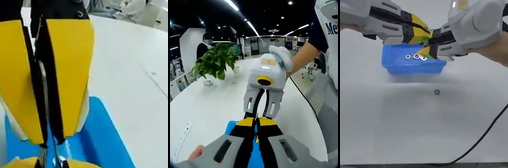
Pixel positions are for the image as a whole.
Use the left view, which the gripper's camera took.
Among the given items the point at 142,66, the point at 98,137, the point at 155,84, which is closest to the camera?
the point at 98,137

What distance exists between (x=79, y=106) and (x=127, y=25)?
854 millimetres

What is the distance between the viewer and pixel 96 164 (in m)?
0.212

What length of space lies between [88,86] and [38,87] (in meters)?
0.281

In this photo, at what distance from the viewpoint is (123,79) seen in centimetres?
40.2

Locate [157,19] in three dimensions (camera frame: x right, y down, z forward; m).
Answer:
(1.685, -1.390, 3.547)

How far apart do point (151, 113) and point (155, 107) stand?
1.01 inches

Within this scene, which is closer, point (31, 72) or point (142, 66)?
point (31, 72)

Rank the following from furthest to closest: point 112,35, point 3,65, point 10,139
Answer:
point 112,35
point 10,139
point 3,65

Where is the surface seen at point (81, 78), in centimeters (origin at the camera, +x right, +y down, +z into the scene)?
(-0.1, -0.2, 6.8)

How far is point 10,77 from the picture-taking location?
0.058 meters

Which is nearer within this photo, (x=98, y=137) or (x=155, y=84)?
(x=98, y=137)

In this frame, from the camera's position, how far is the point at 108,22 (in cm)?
78.9

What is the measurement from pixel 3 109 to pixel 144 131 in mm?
234

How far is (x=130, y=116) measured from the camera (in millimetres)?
308

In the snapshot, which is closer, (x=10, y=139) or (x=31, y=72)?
(x=31, y=72)

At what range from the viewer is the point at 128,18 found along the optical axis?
206.7cm

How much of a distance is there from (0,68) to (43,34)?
0.025m

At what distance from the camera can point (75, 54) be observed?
70 millimetres

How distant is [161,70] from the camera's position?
50.8 centimetres

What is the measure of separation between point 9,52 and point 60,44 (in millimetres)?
20

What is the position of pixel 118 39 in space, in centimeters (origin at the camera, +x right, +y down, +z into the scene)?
(12.5, -15.9, 61.8)

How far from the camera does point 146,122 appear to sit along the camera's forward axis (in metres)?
0.306
